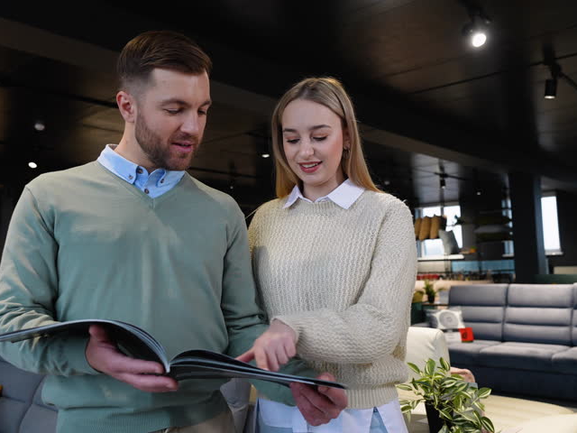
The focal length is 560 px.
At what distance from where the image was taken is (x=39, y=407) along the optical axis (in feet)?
9.75

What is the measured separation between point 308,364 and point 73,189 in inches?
22.9

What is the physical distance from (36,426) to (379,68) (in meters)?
3.94

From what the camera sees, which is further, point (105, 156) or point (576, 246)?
point (576, 246)

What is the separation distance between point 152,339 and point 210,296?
306mm

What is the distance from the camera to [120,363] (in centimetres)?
85

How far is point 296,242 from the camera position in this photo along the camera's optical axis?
1.26 metres

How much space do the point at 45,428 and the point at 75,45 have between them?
2.34 metres

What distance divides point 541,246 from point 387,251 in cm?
911

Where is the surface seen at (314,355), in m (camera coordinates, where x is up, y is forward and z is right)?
(-0.25, 0.99, 0.05)

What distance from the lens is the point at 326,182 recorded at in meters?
1.32

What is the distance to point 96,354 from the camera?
87 centimetres

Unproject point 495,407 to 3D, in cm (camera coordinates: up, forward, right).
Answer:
(-115, 341, 125)

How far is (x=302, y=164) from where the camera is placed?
126 centimetres

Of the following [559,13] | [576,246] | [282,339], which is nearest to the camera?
[282,339]

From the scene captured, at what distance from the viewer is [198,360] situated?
0.76m

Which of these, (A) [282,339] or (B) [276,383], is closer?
(A) [282,339]

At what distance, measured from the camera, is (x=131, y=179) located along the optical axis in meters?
1.08

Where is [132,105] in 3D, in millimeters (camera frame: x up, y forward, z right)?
(212, 1072, -299)

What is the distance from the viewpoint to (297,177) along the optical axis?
1369mm

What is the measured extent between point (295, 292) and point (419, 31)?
359cm

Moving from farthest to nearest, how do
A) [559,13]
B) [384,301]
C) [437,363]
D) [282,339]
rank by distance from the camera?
[559,13]
[437,363]
[384,301]
[282,339]

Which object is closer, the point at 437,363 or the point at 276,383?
the point at 276,383
